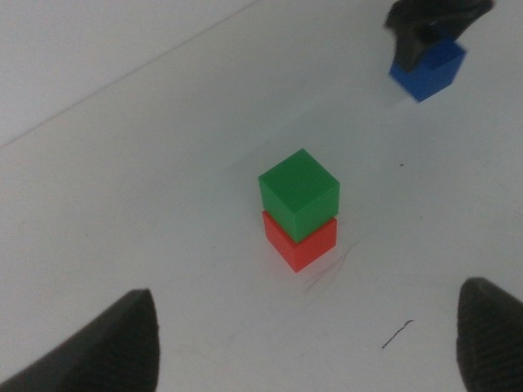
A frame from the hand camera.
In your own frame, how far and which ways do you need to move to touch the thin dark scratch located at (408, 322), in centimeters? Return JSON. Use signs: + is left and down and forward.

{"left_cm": -9.9, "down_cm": 20.3, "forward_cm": 27.4}

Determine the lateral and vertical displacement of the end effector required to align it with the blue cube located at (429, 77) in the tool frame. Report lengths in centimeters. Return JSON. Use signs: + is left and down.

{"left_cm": -12.7, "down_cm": 0.0}

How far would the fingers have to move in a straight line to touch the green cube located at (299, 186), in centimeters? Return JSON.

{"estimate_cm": 28.8}

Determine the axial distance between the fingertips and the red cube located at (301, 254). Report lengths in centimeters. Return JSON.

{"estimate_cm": 30.5}

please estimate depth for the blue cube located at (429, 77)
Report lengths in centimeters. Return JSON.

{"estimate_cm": 47.8}

